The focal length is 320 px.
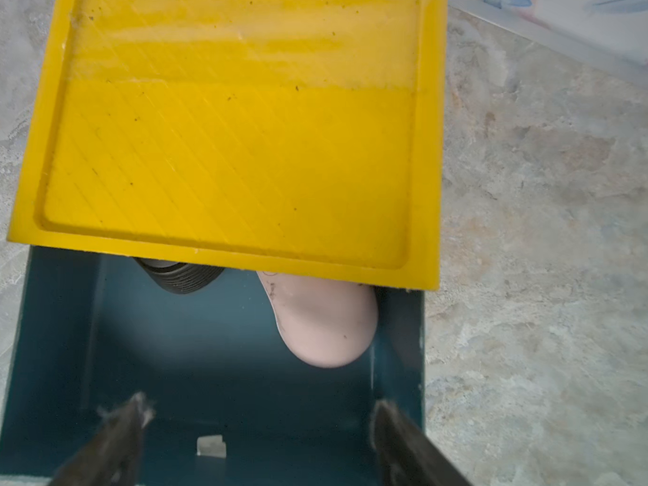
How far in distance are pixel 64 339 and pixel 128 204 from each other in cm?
10.4

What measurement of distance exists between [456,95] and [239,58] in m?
0.333

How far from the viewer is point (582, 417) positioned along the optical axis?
1.230 ft

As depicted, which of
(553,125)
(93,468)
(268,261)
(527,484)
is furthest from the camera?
(553,125)

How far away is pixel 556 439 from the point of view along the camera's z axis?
369mm

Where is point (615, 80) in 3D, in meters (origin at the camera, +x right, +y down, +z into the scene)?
(0.331, -0.177, 0.437)

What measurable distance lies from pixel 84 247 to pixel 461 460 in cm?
38.9

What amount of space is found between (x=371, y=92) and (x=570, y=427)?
0.393 metres

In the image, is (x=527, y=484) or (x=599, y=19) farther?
(x=599, y=19)

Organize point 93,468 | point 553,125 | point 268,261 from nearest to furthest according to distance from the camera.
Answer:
point 93,468
point 268,261
point 553,125

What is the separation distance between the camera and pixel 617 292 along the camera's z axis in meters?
0.398

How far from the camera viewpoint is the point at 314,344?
0.597ft

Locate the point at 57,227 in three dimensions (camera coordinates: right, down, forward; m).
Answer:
(-0.119, -0.006, 0.124)

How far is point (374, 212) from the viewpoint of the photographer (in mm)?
142

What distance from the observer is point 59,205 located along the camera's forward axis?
125 mm

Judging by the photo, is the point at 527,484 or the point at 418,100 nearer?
the point at 418,100

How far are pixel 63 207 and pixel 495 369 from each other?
0.403 m

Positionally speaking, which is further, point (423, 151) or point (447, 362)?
point (447, 362)

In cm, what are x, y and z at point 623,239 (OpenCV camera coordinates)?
(31.5, -0.4, 40.8)

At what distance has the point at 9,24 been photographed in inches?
13.46

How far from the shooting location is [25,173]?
4.82 inches

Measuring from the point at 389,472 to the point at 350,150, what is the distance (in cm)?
11.1

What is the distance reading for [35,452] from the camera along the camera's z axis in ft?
0.437
